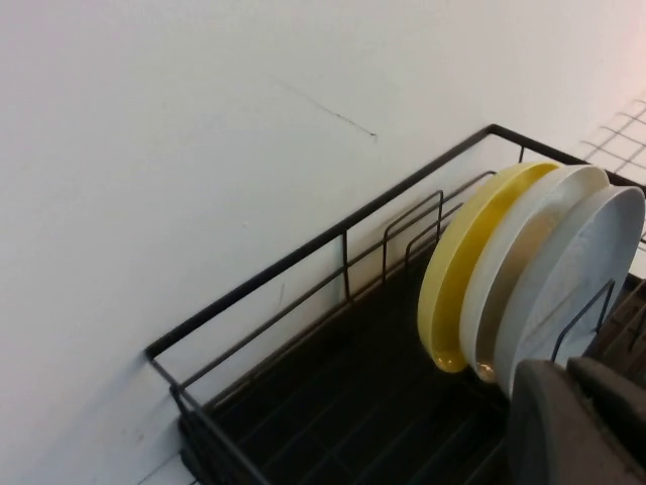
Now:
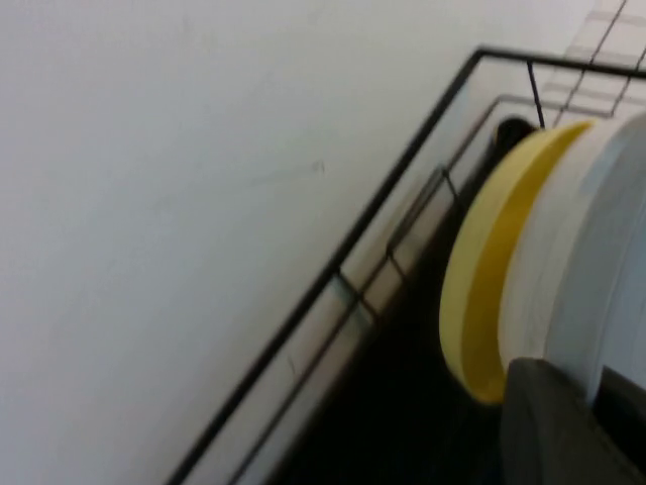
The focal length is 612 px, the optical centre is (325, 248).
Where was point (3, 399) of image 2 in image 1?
[150, 158]
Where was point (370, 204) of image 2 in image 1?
[388, 197]
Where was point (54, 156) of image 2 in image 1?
[256, 18]
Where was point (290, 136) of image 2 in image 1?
[367, 105]
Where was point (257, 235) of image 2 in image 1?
[320, 162]
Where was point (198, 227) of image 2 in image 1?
[296, 127]
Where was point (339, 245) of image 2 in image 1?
[358, 213]
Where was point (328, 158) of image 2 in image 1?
[380, 139]
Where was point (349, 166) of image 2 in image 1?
[388, 156]
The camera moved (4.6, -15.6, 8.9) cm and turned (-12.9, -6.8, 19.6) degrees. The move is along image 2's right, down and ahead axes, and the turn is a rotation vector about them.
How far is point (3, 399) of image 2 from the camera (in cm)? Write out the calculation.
Same point in image 1: (150, 158)
Lens distortion: small
With the camera's turn undone = (150, 158) rotated by (12.9, 6.8, -19.6) degrees = (175, 72)
Disparity in y = 72 - 399 = -327 px
Pixels from centre = 72 - 248 = -176 px
Depth = (focal length * move down - pixels from centre * move ahead) / disparity = (612 * (-15.6) - (-176) * 8.9) / (-327) = (-9547.2 - (-1566.4)) / (-327) = -7980.8 / (-327) = 24.4 cm
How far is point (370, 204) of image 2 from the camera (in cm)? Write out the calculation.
Same point in image 1: (388, 197)
Lens distortion: small
With the camera's turn undone = (388, 197) rotated by (12.9, 6.8, -19.6) degrees = (420, 21)
Disparity in y = 21 - 204 = -183 px
Pixels from centre = 21 - 248 = -227 px
Depth = (focal length * move down - pixels from centre * move ahead) / disparity = (612 * (-15.6) - (-227) * 8.9) / (-183) = (-9547.2 - (-2020.3)) / (-183) = -7526.9 / (-183) = 41.1 cm
